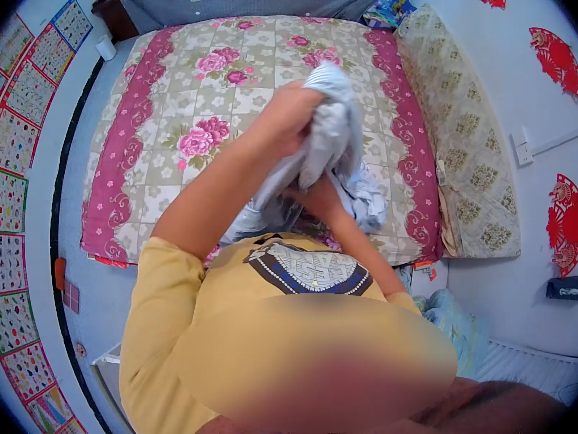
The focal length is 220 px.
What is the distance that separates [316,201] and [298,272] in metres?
0.219

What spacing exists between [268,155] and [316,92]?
0.097 m

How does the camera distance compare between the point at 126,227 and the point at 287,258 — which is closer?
the point at 287,258

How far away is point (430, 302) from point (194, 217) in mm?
1096

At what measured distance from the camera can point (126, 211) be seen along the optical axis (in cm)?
92.5

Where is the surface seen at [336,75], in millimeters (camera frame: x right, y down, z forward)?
(59, -173, 229)

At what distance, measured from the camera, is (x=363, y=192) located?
0.997m

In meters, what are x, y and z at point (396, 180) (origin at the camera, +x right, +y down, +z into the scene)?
(0.600, -0.202, 1.121)

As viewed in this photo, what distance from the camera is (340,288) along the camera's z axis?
28.2 cm

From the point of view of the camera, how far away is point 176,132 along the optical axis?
0.995 meters

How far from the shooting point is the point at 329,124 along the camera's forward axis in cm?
25.6

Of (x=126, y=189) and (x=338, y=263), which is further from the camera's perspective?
(x=126, y=189)

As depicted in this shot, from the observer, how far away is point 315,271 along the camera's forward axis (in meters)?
0.307

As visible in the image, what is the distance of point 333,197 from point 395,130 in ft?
3.310

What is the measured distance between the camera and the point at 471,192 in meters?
0.866

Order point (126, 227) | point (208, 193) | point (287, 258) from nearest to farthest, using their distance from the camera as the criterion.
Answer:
point (208, 193), point (287, 258), point (126, 227)

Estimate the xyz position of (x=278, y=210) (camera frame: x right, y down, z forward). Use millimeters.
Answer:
(-36, -21, 755)

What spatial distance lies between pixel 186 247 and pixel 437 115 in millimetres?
1436

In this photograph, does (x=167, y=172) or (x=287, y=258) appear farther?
(x=167, y=172)

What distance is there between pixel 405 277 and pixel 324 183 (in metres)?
0.959

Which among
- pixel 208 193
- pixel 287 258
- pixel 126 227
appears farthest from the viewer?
pixel 126 227

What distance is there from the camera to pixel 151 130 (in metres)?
0.978

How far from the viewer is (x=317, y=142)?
272 millimetres
